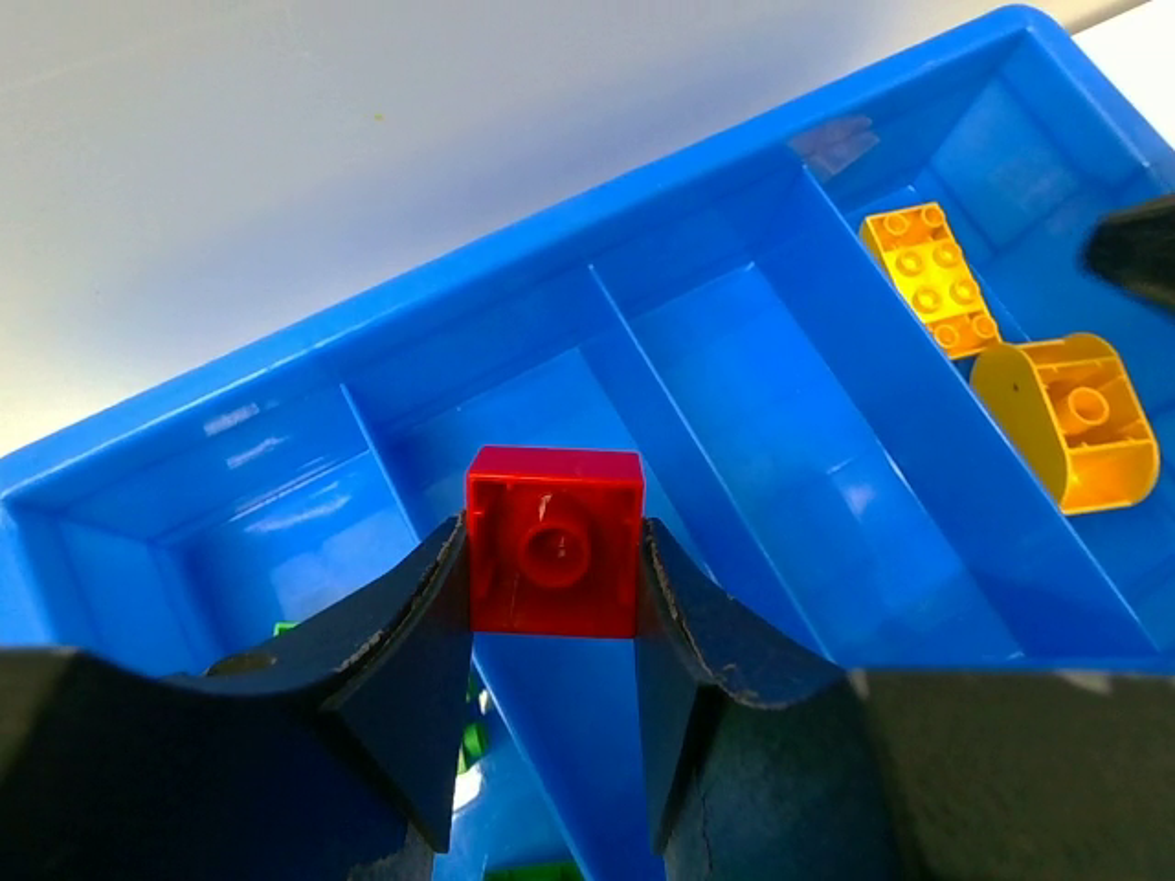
Suppose the red square plastic block at (553,512) gets towed away from the red-and-yellow block at (911,243). Which side of the red square plastic block at (553,512) is at the front, right or left?
left
Taking x as the pixel column, increasing rightward, which object would argmax over x return: the red-and-yellow block at (911,243) or the red square plastic block at (553,512)?
the red-and-yellow block
Scanning this photo from bottom to top, which do you reach first, the red-and-yellow block at (911,243) or the red square plastic block at (553,512)?
the red square plastic block
